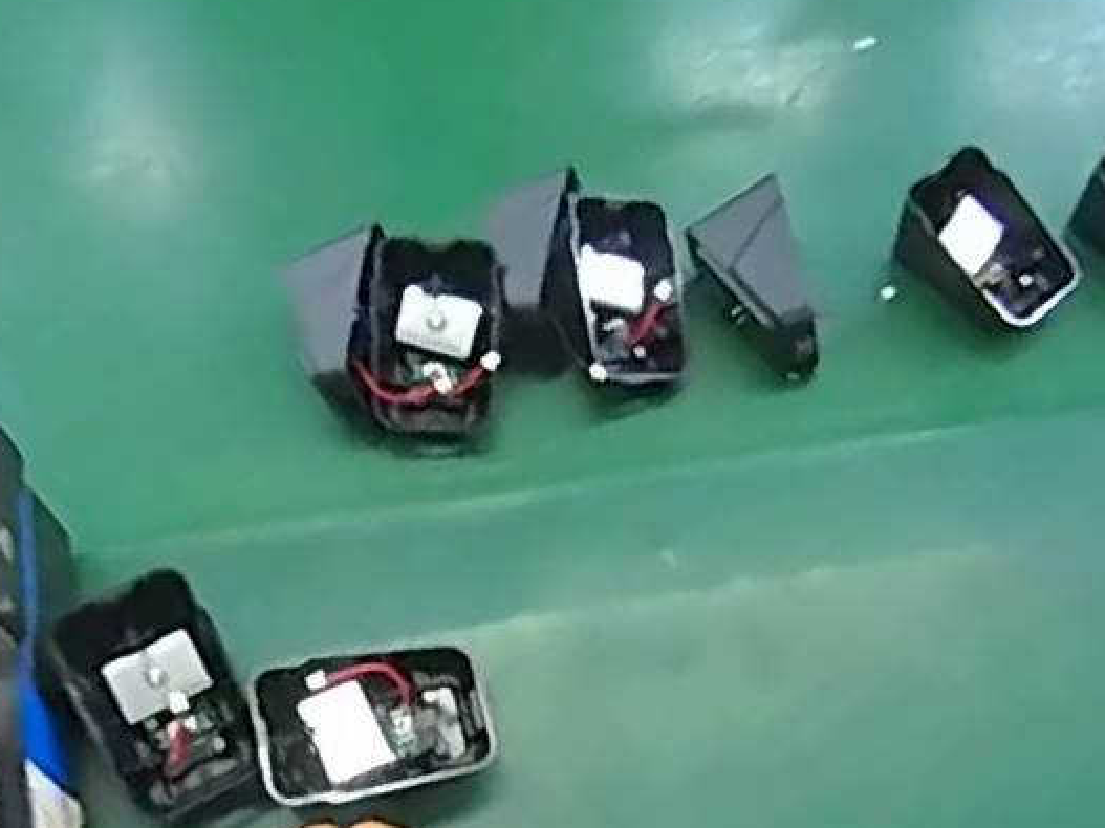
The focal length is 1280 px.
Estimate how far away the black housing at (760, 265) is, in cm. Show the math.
Edges: (746, 188), (801, 381)
Actual size ≈ 7.6 cm
Size in the image = √((801 - 746)² + (381 - 188)²) = 201 px
Distance = focal length · actual size / size in the image = 1280 · 7.6 / 201 = 48.4 cm
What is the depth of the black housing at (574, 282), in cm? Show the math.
Edges: (572, 168), (572, 366)
Actual size ≈ 7.4 cm
Size in the image = 366 - 168 = 198 px
Distance = focal length · actual size / size in the image = 1280 · 7.4 / 198 = 47.8 cm
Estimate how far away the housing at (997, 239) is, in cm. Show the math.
Edges: (912, 185), (1046, 319)
Actual size ≈ 7.4 cm
Size in the image = √((1046 - 912)² + (319 - 185)²) = 190 px
Distance = focal length · actual size / size in the image = 1280 · 7.4 / 190 = 49.9 cm
